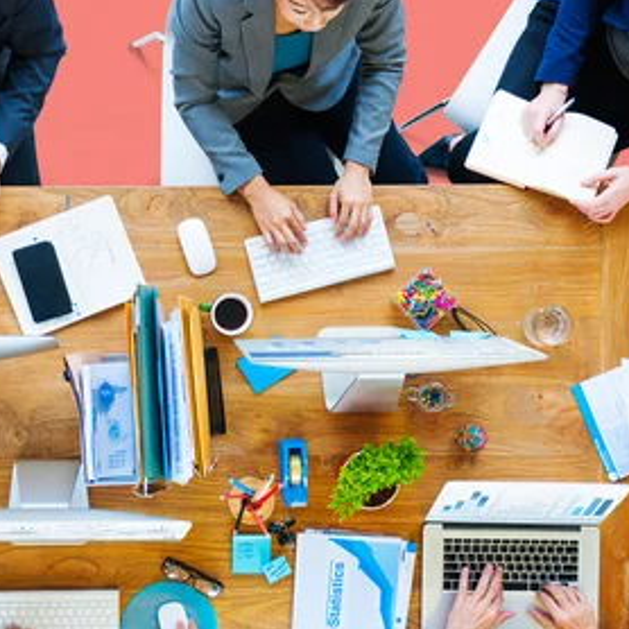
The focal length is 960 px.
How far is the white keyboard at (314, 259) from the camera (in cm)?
199.2
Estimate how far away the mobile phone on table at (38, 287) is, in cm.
197.1
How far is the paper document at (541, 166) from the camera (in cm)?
201.6
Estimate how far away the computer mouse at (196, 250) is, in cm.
196.5
